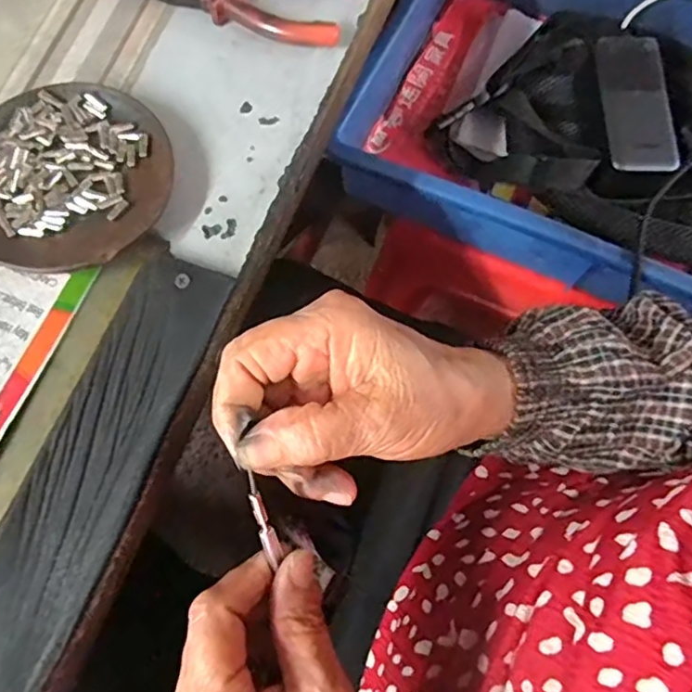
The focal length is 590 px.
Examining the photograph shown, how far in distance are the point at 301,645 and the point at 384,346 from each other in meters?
0.115

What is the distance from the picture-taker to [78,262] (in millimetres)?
291

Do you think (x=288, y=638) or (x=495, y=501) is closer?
(x=288, y=638)

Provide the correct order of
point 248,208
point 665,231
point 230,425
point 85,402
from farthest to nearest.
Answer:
point 665,231 → point 248,208 → point 85,402 → point 230,425

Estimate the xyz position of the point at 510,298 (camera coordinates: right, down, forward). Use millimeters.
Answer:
(147, -43, 543)

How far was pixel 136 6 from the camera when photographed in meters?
0.364

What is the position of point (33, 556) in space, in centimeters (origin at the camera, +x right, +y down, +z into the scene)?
(-13.8, 9.3, 25.4)

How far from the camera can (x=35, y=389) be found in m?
0.285

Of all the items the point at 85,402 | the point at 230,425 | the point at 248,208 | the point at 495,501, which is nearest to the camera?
the point at 230,425

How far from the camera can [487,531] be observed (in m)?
0.338

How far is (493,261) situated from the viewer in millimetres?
515

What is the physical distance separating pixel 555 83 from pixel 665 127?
0.117 metres

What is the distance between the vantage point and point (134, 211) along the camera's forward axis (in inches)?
12.15

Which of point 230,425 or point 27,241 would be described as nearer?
point 230,425

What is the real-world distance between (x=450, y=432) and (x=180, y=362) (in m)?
0.136

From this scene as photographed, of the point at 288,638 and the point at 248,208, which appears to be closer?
the point at 288,638

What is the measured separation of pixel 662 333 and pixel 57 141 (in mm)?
335

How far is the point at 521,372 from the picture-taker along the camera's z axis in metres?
0.257

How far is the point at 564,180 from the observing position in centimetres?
49.1

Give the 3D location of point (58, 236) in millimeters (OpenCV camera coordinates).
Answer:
(-149, -57, 300)

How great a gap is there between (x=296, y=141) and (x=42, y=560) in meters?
0.252

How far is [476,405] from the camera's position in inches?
9.41

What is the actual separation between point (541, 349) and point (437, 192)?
0.208 meters
